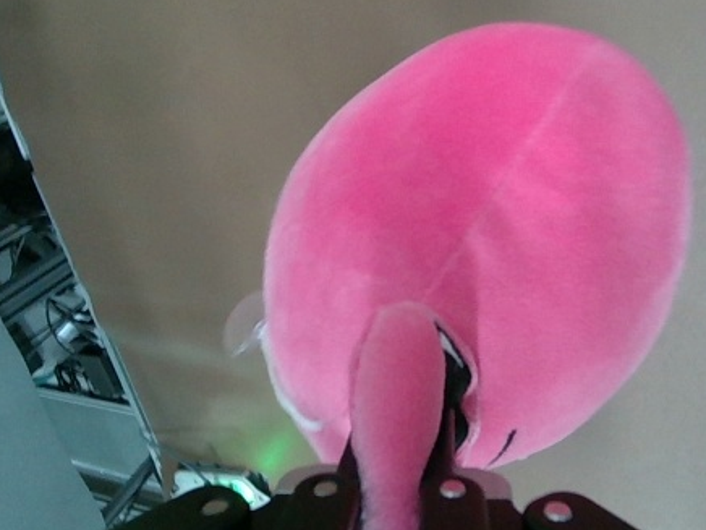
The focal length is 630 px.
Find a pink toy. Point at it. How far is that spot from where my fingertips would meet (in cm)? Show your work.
Where the fingertips would meet: pixel (403, 469), depth ≈ 16.4 cm
Pink toy: pixel (494, 200), depth ≈ 17.4 cm
Forward = object depth - fingertip depth = 17.4 - 16.4 = 1.0 cm
Right of the fingertips ≈ 2.5 cm
Down from the fingertips ≈ -7.1 cm
Straight-line distance = √(forward² + right² + down²) = √(1.0² + 2.5² + (-7.1)²) = 7.6 cm
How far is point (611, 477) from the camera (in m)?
0.740
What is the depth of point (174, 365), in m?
0.900
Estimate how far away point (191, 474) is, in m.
1.043
